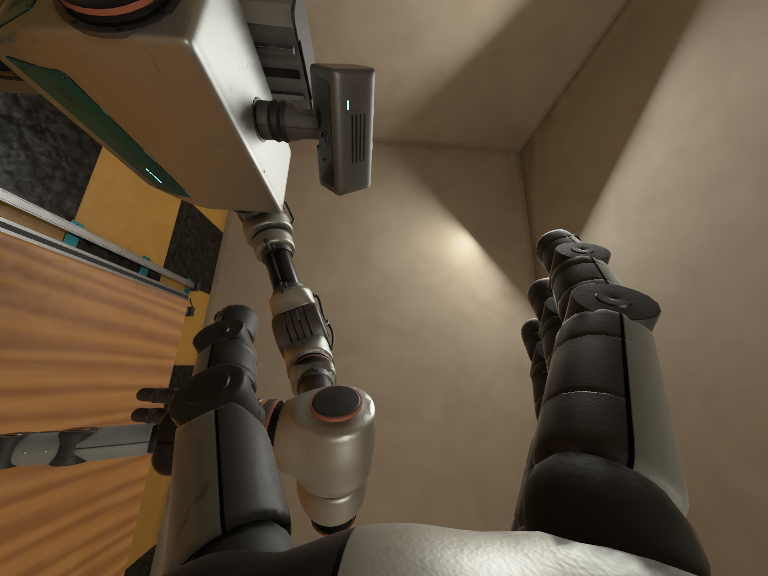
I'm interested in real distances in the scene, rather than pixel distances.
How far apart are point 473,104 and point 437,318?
2.004 meters

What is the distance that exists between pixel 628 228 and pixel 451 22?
1.854 meters

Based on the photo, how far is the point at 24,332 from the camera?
53.4 centimetres

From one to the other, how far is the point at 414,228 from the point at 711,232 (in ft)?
6.323

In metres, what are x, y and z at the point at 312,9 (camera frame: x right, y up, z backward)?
(-0.495, 1.928, -1.908)

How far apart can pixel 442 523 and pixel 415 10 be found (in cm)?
368.6

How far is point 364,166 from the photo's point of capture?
488 mm

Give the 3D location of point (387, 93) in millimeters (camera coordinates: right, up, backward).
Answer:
(31, 1746, -2475)

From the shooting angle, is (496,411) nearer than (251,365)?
No

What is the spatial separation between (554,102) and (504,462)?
315.3 cm

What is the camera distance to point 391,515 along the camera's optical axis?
81.18 inches

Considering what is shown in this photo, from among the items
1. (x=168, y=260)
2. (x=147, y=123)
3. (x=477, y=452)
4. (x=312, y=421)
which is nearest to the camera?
(x=312, y=421)

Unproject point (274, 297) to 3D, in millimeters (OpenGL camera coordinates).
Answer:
(-228, -20, -574)

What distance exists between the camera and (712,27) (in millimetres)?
1338

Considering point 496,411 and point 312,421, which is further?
point 496,411

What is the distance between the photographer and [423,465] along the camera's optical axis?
2.167 m

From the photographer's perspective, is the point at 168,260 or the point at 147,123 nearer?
the point at 147,123

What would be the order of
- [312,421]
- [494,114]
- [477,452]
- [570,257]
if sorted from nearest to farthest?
1. [570,257]
2. [312,421]
3. [477,452]
4. [494,114]

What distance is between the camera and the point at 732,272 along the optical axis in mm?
1219

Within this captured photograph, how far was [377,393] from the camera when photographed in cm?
229.1

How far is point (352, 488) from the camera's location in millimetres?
250

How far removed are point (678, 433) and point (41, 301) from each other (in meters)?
2.447

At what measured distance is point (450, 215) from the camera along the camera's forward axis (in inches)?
110.40
